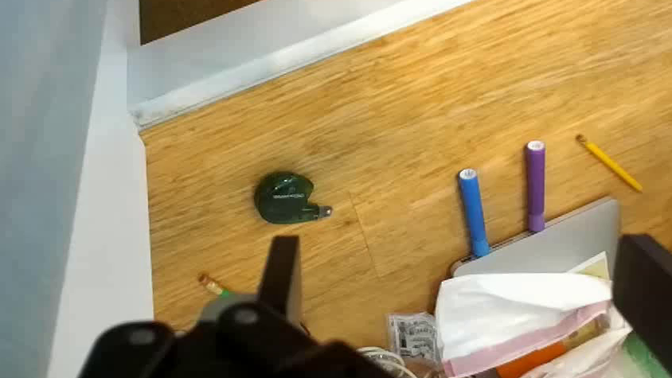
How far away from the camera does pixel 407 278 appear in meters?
0.65

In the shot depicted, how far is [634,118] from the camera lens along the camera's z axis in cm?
61.2

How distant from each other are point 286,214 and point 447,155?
0.17m

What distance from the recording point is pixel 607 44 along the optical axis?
0.55 m

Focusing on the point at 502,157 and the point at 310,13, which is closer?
the point at 310,13

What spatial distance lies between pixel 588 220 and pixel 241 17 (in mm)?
441

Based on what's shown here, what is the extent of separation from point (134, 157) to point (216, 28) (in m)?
0.17

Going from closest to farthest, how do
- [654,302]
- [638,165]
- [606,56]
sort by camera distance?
[654,302] → [606,56] → [638,165]

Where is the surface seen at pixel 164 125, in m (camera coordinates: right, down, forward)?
(-0.142, -0.053, 0.485)

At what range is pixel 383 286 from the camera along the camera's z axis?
0.65 m

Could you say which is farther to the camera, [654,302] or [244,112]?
[244,112]

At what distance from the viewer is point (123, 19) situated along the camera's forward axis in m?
0.64

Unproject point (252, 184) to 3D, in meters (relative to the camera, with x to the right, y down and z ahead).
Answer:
(-0.076, -0.004, 0.534)

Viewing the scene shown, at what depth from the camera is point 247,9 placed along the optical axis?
581 millimetres

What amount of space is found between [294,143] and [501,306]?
0.33m

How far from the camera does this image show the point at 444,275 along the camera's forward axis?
2.183ft

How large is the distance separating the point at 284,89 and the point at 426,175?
17.4 cm

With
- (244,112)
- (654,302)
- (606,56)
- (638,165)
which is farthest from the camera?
(638,165)

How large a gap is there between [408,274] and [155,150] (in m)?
0.31

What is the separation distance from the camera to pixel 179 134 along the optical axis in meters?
0.49

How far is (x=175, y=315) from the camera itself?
1.940ft

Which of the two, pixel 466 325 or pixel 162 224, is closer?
pixel 162 224

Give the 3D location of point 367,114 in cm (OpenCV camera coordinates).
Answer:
(2.9, -6.8, 52.6)
